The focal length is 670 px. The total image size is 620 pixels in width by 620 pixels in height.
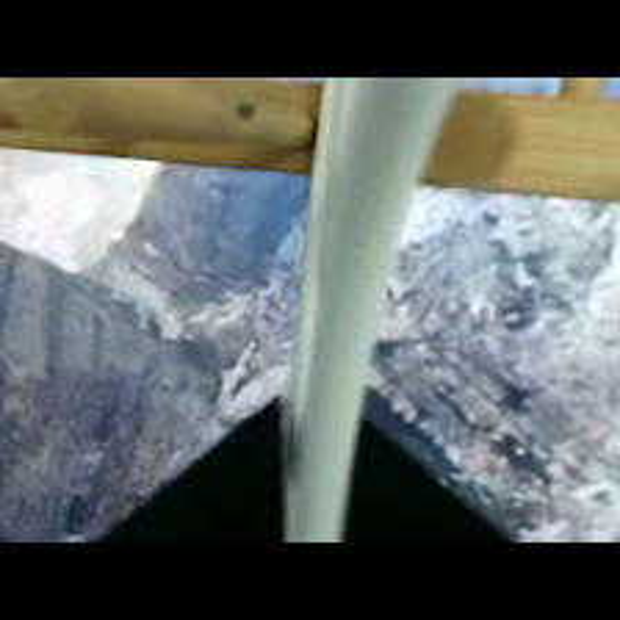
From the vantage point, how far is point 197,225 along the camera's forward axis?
0.176m

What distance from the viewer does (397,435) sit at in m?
0.173

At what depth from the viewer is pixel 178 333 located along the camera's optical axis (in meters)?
0.184

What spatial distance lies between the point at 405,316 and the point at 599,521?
6.8cm

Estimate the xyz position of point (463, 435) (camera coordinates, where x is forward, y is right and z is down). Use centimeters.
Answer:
(16.7, 4.4, 2.9)

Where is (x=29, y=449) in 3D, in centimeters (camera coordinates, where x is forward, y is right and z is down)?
(20.8, -8.1, 4.1)

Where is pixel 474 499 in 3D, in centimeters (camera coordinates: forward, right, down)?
(17.0, 4.7, 4.6)

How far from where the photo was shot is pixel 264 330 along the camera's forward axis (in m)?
0.177

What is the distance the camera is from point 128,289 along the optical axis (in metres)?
0.186

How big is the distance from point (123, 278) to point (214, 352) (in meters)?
0.033

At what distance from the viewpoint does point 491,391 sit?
0.163 metres

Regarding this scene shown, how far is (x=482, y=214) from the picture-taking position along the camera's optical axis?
0.155m

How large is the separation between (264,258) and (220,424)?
0.162 ft

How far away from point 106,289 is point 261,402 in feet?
0.179

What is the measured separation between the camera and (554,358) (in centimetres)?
15.7

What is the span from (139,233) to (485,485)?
0.369ft

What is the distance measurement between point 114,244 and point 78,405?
5.1cm

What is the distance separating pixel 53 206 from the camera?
18.7 centimetres
